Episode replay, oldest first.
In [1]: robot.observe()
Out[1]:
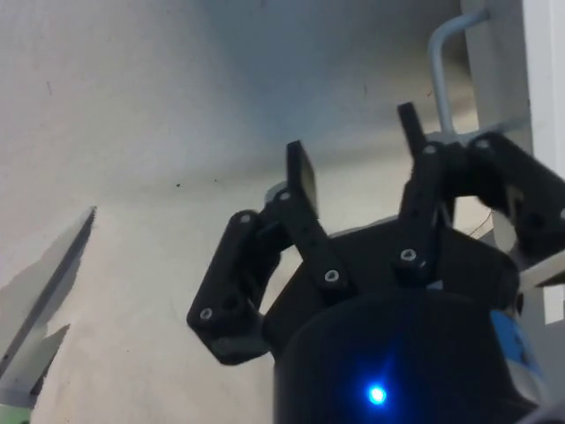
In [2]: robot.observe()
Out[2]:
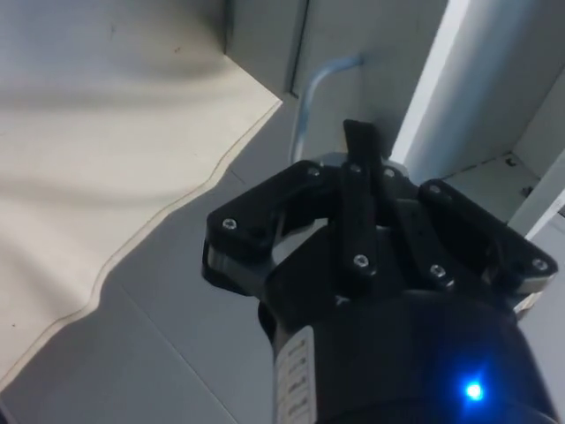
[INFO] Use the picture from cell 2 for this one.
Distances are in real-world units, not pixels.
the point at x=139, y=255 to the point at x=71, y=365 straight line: 29.5 cm
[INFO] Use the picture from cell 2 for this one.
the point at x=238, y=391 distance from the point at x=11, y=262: 76.2 cm
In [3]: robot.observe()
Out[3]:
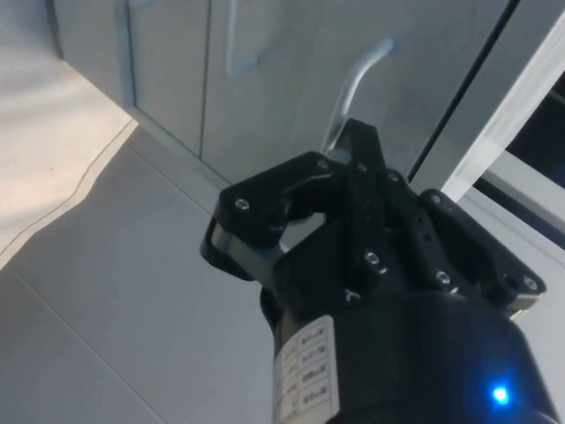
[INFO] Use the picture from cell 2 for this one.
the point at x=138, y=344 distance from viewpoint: 126.2 cm
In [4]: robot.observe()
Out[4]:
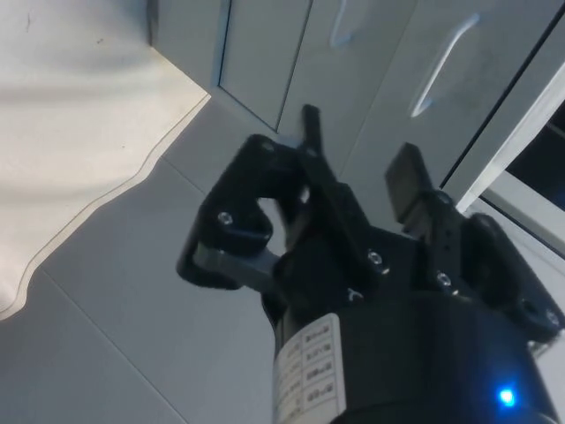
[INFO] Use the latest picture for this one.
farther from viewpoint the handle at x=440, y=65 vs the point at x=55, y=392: The point at x=55, y=392
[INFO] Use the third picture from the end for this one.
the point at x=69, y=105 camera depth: 46.2 cm
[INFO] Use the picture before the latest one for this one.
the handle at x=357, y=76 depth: 23.7 cm
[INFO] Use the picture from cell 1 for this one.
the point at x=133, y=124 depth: 42.3 cm
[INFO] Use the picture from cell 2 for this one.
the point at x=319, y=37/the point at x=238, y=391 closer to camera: The point at x=319, y=37
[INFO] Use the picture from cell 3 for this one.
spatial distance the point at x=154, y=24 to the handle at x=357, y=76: 18.3 cm
